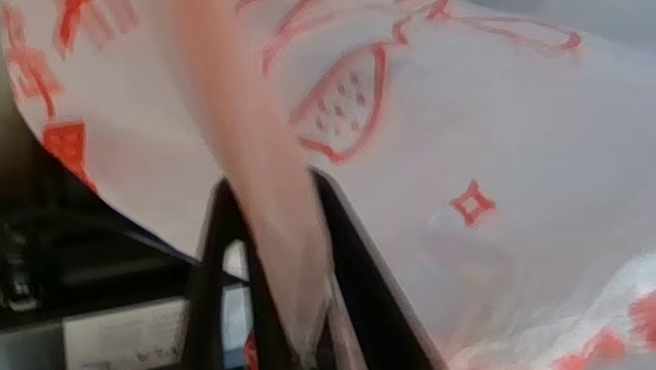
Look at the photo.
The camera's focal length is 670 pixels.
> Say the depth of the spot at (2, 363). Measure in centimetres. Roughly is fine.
Roughly 42 centimetres.
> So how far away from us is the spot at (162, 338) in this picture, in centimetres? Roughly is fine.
Roughly 47 centimetres.
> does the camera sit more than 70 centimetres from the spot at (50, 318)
No.
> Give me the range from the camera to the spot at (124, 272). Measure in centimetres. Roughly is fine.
Roughly 44 centimetres.
